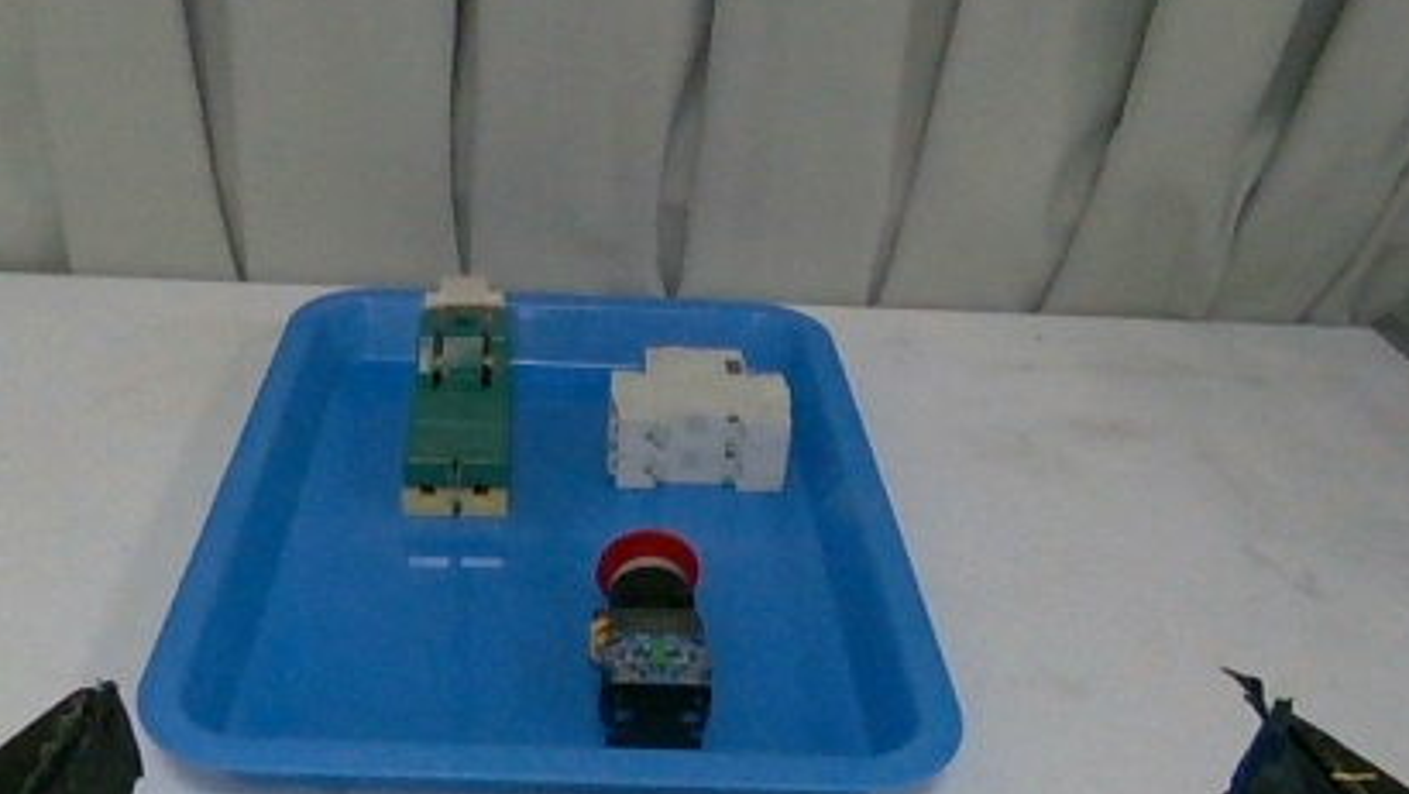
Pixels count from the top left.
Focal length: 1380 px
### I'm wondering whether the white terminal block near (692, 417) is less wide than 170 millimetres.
Yes.

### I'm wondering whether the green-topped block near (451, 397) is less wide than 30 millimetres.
No.

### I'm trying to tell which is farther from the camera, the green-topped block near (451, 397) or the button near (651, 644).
The green-topped block.

